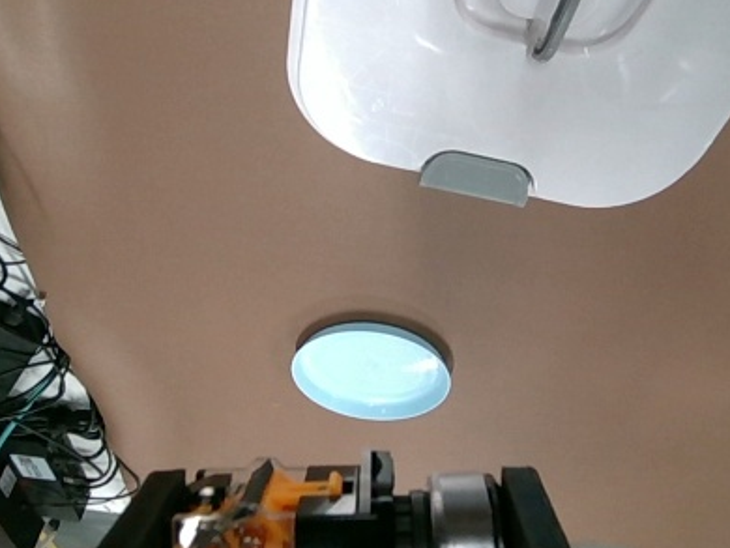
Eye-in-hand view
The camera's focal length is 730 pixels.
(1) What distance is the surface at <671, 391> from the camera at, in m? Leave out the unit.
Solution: 0.824
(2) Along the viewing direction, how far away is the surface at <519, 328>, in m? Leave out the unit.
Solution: 0.764
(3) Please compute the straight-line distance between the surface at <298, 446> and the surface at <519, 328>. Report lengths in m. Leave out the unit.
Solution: 0.398
